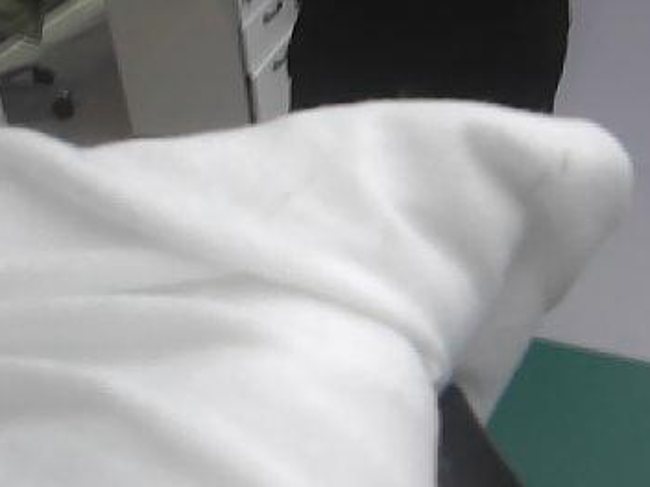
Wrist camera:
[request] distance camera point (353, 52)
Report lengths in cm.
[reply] Roughly 119.8 cm from the viewpoint.
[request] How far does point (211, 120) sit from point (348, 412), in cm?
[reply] Roughly 258.9 cm in a straight line.
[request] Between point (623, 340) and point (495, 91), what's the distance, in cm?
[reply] Around 94.0 cm.
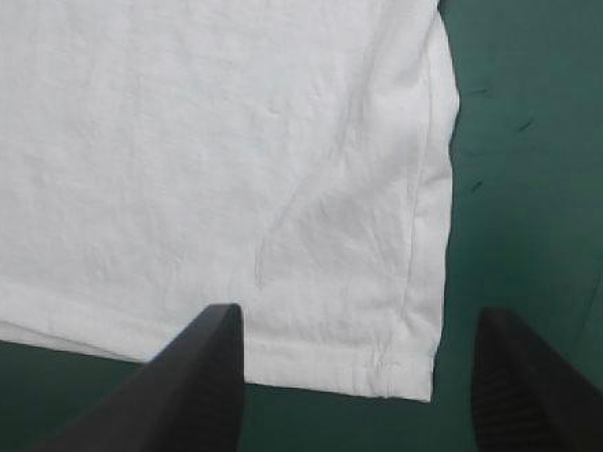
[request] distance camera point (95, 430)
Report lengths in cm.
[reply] Roughly 8.3 cm from the viewpoint.
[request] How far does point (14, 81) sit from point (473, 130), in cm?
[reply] Roughly 22.1 cm in a straight line.
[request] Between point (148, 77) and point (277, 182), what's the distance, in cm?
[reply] Around 8.1 cm.
